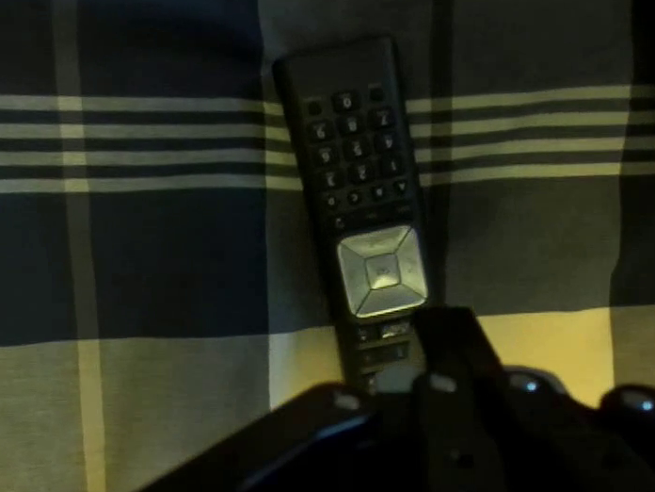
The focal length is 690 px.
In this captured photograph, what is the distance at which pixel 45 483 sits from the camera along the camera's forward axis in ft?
0.927

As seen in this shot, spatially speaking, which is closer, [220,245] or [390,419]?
[390,419]

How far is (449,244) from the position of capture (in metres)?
0.303

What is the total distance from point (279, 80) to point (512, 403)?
199 mm

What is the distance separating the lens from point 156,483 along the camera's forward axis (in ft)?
0.317

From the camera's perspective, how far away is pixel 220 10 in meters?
0.287

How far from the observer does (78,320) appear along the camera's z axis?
11.15 inches

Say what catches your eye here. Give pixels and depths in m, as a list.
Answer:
- remote (359, 210): 0.284 m

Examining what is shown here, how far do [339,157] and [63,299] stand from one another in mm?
127

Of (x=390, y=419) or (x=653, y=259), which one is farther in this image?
(x=653, y=259)

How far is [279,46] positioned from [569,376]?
0.191 m

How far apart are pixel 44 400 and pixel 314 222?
134mm

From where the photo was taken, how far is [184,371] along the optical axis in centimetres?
28.9

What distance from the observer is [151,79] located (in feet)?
0.931

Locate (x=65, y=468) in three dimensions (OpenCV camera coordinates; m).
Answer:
(-0.110, 0.094, 0.284)

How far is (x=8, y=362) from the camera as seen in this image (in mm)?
277

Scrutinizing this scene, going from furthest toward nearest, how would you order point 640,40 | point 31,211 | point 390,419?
point 640,40 → point 31,211 → point 390,419

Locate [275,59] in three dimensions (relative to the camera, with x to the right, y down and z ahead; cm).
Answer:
(-2.2, -7.7, 29.0)
